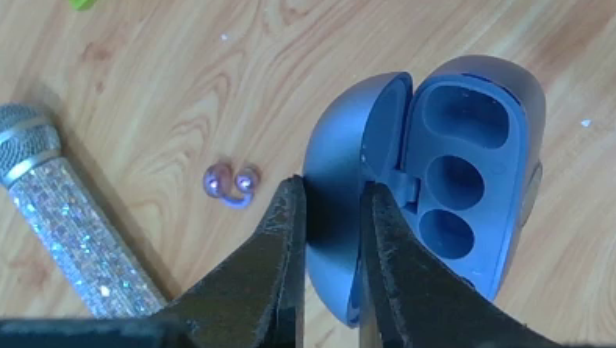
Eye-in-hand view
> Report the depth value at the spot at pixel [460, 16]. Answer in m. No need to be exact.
Somewhere near 0.28 m.
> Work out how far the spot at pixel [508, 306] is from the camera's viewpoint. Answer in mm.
The camera is 310 mm from the spot at pixel [508, 306].
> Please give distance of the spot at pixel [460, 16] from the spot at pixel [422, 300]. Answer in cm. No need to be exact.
Just about 22 cm.
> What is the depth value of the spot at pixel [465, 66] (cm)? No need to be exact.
Looks like 15 cm.
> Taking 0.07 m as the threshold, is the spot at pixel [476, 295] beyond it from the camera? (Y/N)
Y
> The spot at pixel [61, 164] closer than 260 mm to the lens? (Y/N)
N
